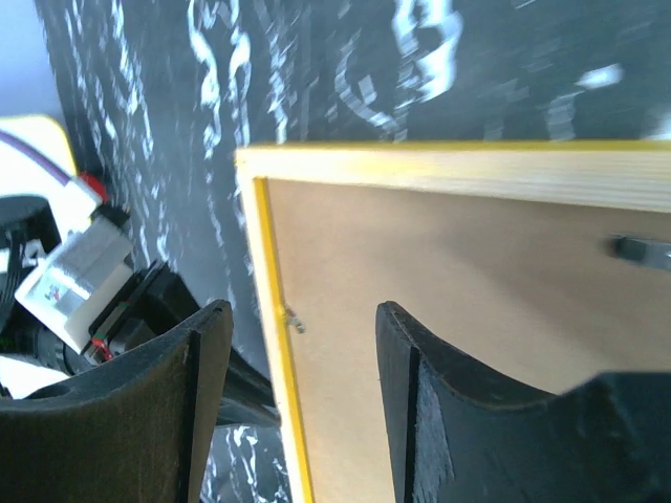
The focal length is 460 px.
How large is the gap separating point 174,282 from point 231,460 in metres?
0.276

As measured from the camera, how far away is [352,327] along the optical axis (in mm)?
232

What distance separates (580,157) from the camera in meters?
0.129

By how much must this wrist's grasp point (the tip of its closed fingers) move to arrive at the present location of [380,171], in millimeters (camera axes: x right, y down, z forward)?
(29, -51, 32)

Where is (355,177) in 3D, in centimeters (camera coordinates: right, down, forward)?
(0.8, -3.1, 19.1)

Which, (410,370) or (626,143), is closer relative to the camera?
(410,370)

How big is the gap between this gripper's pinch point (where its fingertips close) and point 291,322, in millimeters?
130

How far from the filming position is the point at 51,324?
23.3cm

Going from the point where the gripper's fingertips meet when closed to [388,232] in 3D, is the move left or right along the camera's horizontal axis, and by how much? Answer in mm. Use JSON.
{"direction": "right", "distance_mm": 34}

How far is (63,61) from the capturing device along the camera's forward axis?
20.02 inches

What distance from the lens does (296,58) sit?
0.726 ft

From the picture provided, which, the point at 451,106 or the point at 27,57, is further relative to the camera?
the point at 27,57

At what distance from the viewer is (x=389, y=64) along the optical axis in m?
0.182

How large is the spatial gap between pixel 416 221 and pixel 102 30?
368 millimetres

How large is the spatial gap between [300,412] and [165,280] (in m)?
0.123

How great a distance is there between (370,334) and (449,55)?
0.421 ft

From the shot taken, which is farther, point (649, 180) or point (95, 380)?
point (649, 180)

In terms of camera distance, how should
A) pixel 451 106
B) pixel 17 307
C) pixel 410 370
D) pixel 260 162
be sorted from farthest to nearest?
pixel 17 307 → pixel 260 162 → pixel 451 106 → pixel 410 370

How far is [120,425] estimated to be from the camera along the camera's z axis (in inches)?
2.53

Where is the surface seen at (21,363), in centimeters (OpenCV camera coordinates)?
(-22.3, 7.9, 31.3)

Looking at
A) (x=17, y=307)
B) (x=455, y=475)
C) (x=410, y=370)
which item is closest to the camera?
(x=455, y=475)

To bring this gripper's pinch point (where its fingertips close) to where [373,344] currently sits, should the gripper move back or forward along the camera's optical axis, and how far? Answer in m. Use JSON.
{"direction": "forward", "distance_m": 0.075}

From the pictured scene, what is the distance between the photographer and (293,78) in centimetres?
22.7

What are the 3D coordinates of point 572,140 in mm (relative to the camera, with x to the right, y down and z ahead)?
(72, -34, 140)

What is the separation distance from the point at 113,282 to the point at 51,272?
0.048 m

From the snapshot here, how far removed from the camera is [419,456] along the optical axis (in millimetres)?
83

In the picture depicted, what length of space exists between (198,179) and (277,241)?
0.114 meters
